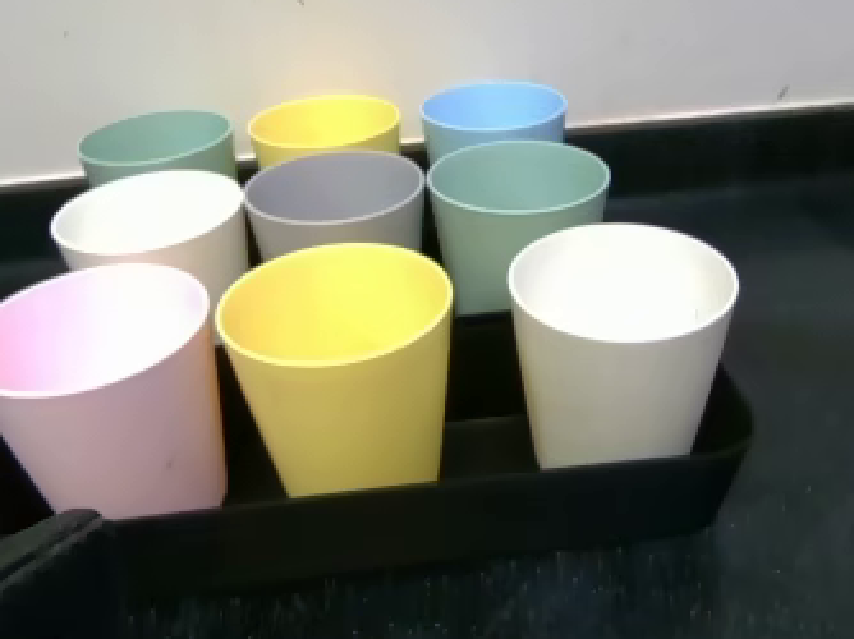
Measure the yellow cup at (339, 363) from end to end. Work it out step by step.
Physical size ≈ 8.5 cm
Edge pixels: (326, 245), (354, 486)
Size in pixels = sqrt((354 - 326)^2 + (486 - 245)^2) = 243 px
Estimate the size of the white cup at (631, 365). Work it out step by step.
Physical size ≈ 8.3 cm
Edge pixels: (618, 225), (641, 459)
Size in pixels = sqrt((641 - 618)^2 + (459 - 225)^2) = 235 px
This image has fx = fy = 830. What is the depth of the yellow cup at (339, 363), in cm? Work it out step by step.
Distance from the camera = focal length * physical size / size in pixels = 830 * 8.5 / 243 = 29.0 cm
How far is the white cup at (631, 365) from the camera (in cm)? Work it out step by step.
Distance from the camera = focal length * physical size / size in pixels = 830 * 8.3 / 235 = 29.3 cm
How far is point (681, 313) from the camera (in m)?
0.285
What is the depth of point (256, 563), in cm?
27.0
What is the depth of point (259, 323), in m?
0.276
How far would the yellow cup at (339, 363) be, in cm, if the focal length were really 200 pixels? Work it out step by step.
Distance from the camera = focal length * physical size / size in pixels = 200 * 8.5 / 243 = 7.0 cm
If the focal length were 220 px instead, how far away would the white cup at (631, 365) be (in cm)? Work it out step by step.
Distance from the camera = focal length * physical size / size in pixels = 220 * 8.3 / 235 = 7.8 cm
